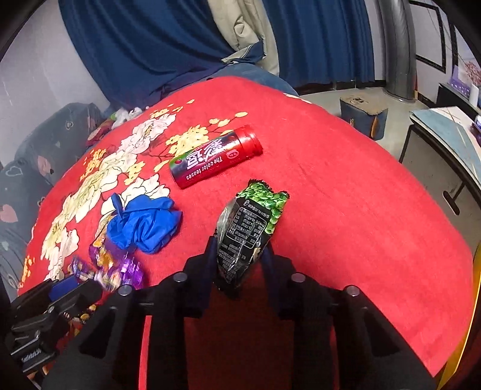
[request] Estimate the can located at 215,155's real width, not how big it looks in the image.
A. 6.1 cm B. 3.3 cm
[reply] B
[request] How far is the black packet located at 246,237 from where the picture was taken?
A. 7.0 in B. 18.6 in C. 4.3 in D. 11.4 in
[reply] C
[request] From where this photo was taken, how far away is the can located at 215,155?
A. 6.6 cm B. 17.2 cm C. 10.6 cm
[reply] B
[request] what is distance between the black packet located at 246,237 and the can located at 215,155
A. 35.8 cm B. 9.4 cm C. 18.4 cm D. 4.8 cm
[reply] B
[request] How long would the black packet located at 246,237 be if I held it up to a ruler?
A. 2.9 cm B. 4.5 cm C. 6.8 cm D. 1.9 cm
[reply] C
